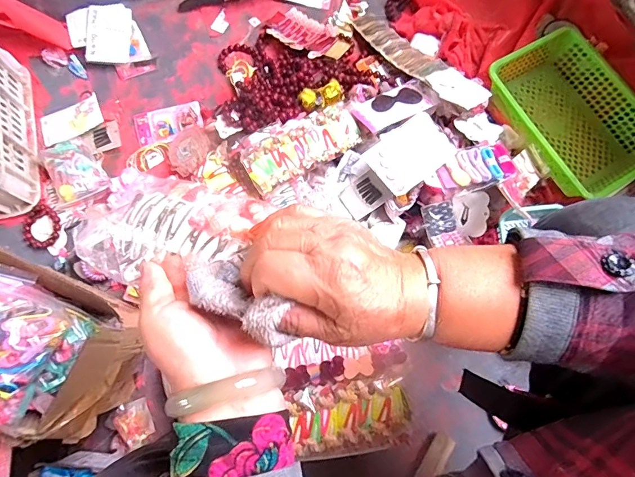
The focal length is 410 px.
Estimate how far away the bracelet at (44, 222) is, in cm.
78.4
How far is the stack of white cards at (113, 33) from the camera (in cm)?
88.0
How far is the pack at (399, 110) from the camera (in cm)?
75.3
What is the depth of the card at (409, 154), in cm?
71.3
